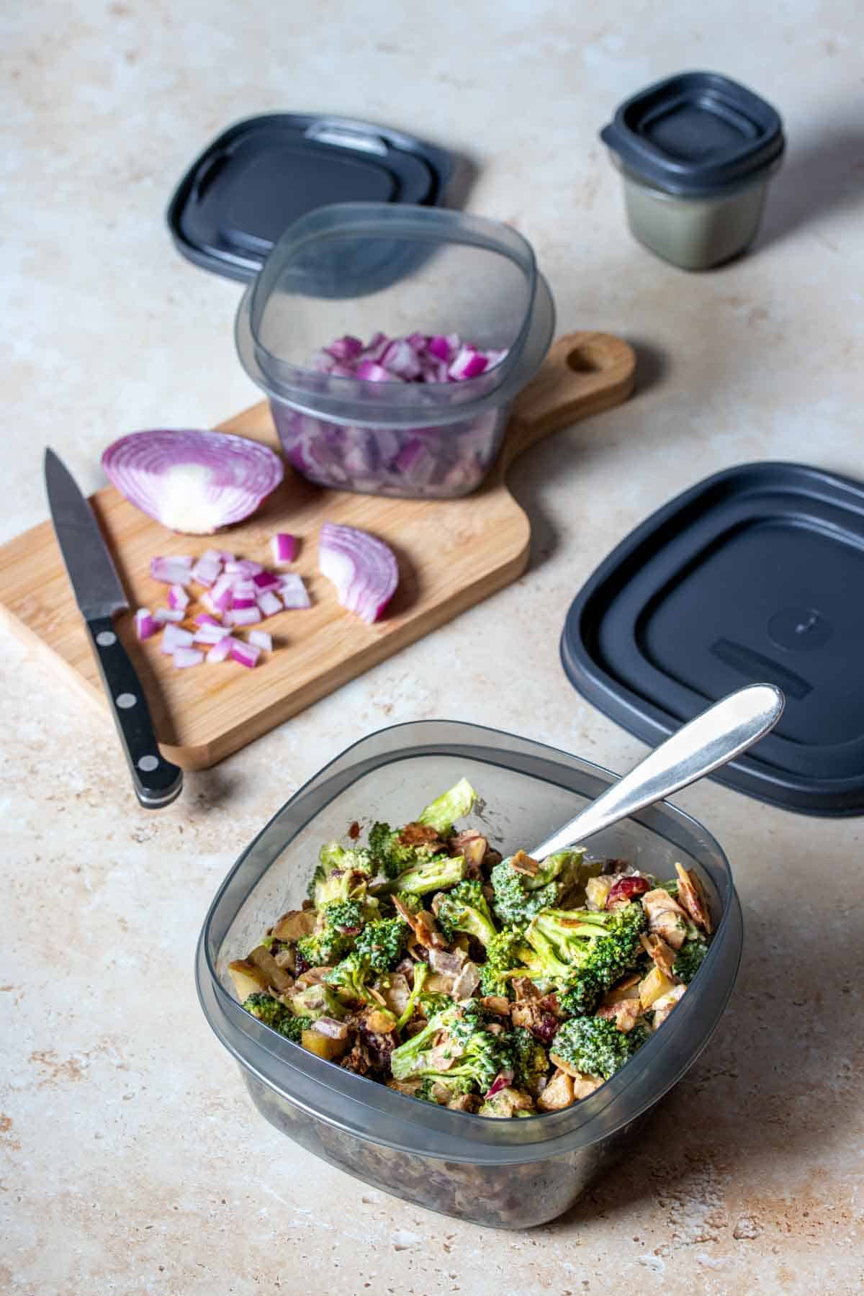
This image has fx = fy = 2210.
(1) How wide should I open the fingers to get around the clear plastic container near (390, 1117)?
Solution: 0.173 m.
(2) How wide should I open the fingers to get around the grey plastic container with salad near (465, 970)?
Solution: 0.173 m.
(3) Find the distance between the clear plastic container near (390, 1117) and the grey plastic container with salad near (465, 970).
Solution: 0.061 m.
